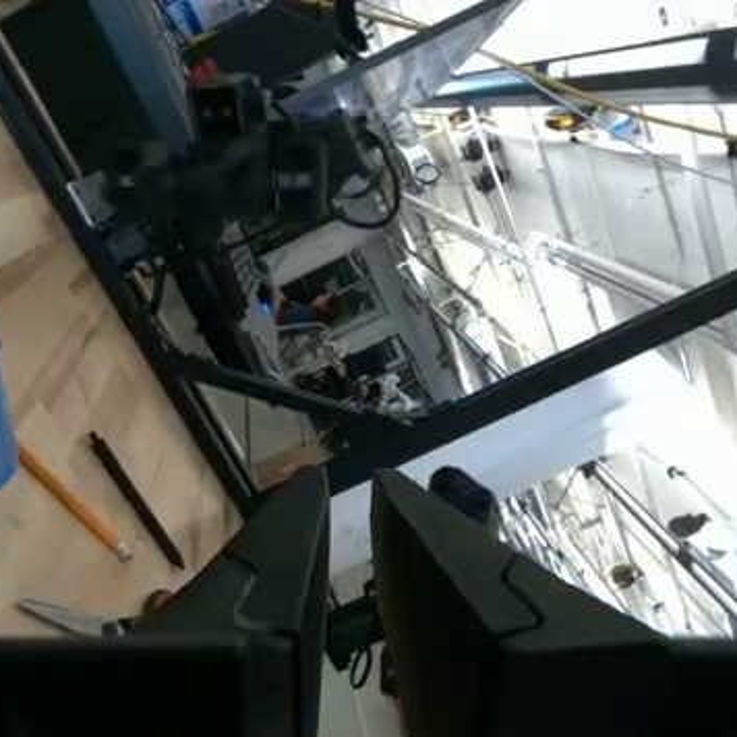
Moving straight along its axis, the tool tip reaches the level of the dark pencil after 27.5 cm.
Compared with the fingertips, the dark pencil sits off to the side by 12.6 cm left.
